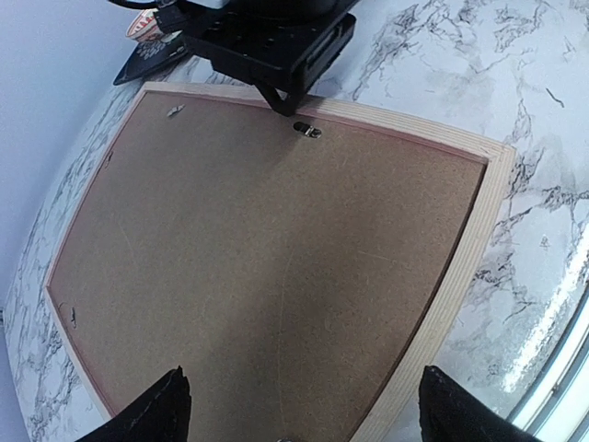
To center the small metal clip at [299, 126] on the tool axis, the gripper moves 0.1 inches left and 2.4 inches up.
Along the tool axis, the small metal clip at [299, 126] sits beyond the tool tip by 7.0 inches.
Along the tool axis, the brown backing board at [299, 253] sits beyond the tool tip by 4.3 inches.
